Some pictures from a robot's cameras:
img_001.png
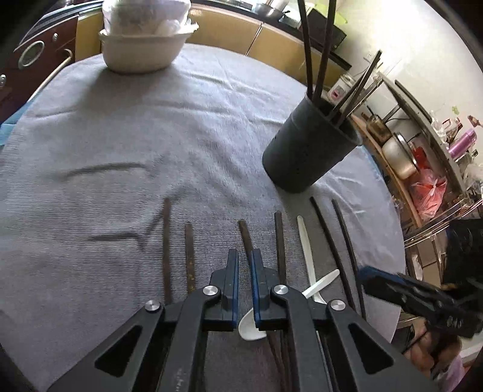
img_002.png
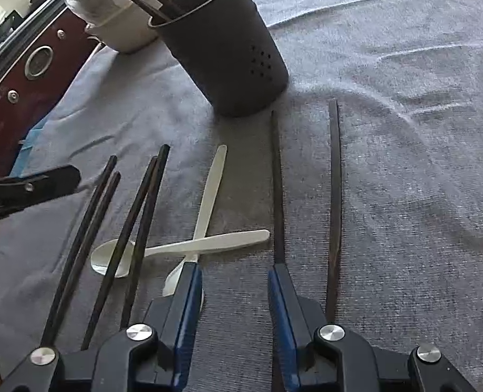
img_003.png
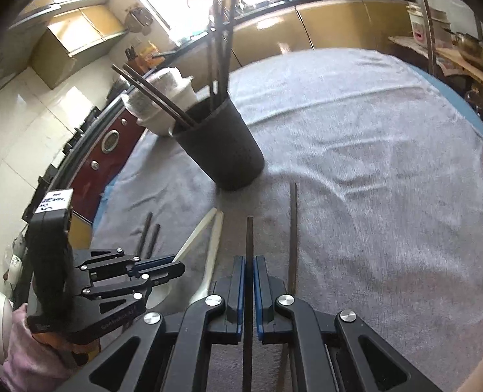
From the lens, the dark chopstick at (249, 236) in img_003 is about 13.5 centimeters away.
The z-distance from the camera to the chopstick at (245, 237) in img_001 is 17.1 centimeters.
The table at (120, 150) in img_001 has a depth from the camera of 15.6 centimeters.
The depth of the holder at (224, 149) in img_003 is 20.7 centimeters.
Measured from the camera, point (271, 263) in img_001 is 16.9 centimeters away.
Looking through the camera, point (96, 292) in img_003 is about 12.1 centimeters away.
